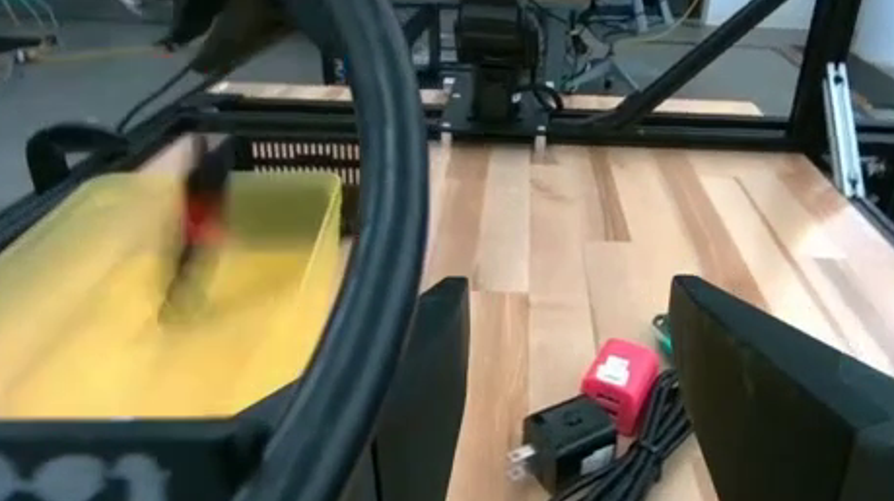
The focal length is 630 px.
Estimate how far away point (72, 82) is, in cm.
342.4
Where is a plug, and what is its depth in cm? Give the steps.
Position in the image: (568, 445)
Endpoints: (508, 470), (610, 419)
Span in the image = √((610 - 508)² + (470 - 419)²) = 114 px
True span ≈ 5.9 cm
Distance from the camera = focal length · true span / span in the image = 630 · 5.9 / 114 = 32.6 cm
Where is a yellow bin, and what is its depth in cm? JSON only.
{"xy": [45, 344], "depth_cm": 39.2}
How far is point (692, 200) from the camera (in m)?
0.627
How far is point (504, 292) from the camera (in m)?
0.471
